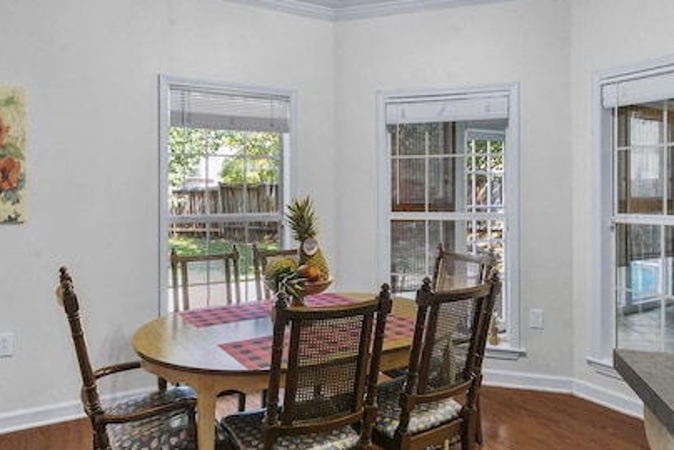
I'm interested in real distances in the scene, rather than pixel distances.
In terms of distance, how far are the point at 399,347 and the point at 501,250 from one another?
1.94 metres

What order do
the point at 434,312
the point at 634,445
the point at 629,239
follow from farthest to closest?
the point at 629,239
the point at 634,445
the point at 434,312

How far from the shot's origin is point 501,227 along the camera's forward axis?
392 centimetres

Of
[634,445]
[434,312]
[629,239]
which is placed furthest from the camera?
[629,239]

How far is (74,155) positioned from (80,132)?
0.14 m

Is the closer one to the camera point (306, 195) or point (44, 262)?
point (44, 262)

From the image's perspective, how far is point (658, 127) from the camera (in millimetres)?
3287

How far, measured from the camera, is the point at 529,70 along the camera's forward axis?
368 cm

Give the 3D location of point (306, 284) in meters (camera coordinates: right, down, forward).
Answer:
(-0.14, 0.27, 2.55)

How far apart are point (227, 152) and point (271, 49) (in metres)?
0.79

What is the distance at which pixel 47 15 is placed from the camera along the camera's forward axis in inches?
119

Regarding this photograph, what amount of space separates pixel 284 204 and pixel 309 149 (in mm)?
439

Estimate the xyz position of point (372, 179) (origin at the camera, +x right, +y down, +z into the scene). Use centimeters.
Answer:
(26, -34, 404)

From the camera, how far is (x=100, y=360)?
129 inches

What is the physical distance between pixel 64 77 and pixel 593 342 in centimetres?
358

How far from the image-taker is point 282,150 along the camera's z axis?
157 inches

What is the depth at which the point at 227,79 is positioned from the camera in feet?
12.0

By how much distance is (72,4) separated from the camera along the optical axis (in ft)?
10.2

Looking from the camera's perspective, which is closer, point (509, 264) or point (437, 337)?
point (437, 337)

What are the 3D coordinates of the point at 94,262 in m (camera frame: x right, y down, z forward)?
(-1.44, 0.22, 3.24)

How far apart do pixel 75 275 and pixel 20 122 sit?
0.92m

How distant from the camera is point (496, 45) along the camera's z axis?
147 inches
